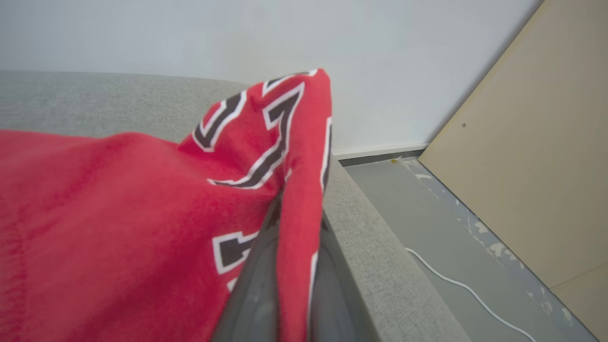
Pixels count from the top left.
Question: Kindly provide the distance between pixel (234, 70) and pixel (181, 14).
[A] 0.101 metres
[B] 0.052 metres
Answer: A

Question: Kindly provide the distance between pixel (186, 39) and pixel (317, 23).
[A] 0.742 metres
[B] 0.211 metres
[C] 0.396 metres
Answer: B

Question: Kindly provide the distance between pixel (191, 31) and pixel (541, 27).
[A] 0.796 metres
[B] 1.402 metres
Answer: A

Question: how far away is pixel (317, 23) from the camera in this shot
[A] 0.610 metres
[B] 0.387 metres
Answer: B

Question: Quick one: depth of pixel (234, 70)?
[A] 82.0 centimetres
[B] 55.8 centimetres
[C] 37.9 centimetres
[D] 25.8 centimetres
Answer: C

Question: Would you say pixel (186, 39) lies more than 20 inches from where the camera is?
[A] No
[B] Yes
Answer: A

